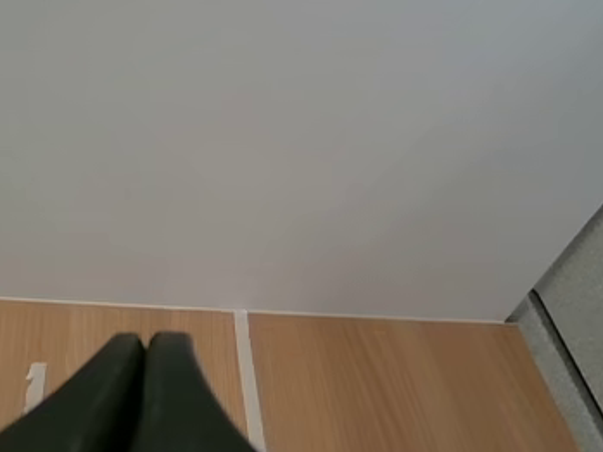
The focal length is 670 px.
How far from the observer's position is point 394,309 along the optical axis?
2.032 ft

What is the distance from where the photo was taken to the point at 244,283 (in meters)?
0.556

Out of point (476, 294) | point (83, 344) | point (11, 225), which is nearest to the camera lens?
point (11, 225)

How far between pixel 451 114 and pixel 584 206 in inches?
6.55

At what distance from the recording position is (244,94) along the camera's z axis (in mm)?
404

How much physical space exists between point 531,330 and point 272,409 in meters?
0.262

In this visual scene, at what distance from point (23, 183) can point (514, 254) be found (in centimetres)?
39.3

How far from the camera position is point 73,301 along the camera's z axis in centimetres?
54.2

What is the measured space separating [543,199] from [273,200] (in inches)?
8.13

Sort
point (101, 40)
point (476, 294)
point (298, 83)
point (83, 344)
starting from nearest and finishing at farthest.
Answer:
point (101, 40)
point (298, 83)
point (83, 344)
point (476, 294)

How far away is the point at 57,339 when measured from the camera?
20.31 inches

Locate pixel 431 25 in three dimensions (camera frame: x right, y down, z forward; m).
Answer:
(0.074, -0.116, 0.387)

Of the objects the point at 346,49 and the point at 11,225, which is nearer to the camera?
the point at 346,49

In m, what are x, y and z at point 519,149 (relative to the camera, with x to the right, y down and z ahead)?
(0.150, -0.054, 0.480)

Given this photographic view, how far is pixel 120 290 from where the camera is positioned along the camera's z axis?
0.541m

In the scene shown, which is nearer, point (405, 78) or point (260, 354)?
point (405, 78)

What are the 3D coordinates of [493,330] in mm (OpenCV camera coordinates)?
(176, 96, 651)

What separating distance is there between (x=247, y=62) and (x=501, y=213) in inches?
9.85

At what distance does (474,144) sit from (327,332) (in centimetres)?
21.6

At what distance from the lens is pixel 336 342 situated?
23.21 inches

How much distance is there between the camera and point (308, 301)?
1.930 feet

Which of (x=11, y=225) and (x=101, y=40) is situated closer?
(x=101, y=40)

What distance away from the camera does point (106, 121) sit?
404mm
